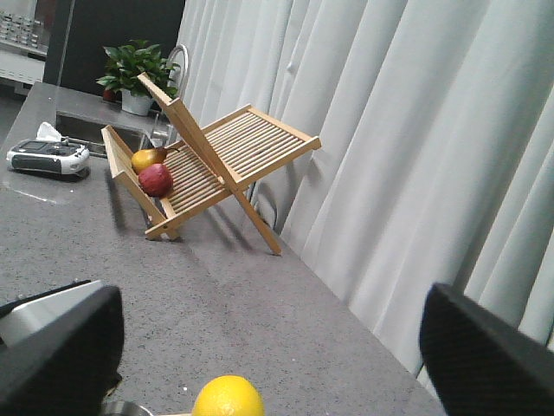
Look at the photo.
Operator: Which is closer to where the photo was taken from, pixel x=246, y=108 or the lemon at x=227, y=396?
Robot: The lemon at x=227, y=396
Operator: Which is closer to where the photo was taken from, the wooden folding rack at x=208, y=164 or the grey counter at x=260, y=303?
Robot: The grey counter
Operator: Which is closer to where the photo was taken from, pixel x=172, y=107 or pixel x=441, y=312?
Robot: Pixel x=441, y=312
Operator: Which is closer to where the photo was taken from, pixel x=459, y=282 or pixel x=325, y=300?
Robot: Pixel x=459, y=282
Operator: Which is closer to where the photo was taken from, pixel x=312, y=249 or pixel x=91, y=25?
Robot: Pixel x=312, y=249
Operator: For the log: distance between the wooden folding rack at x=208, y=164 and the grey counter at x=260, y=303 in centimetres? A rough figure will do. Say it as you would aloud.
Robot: Thirty centimetres
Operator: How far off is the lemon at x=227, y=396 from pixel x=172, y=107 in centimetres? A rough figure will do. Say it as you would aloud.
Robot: Fifty-one centimetres
